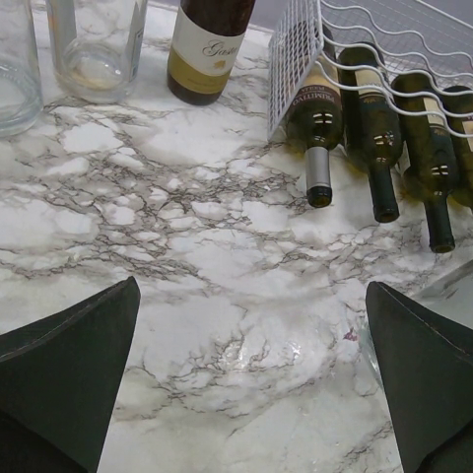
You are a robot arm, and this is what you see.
To be in line with the dark green wine bottle at column 429, row 169, the fingertips should slide 0.220 m to the right.
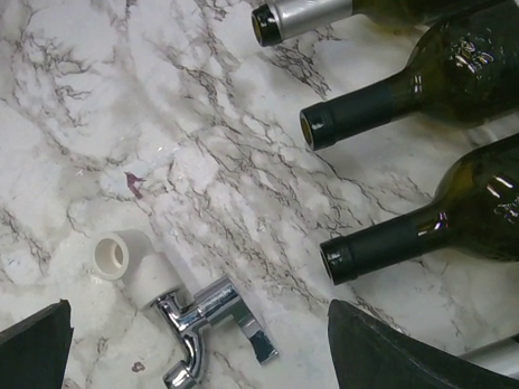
To be in line with the dark green wine bottle at column 396, row 6, the fingertips should slide 0.135 m to the right.
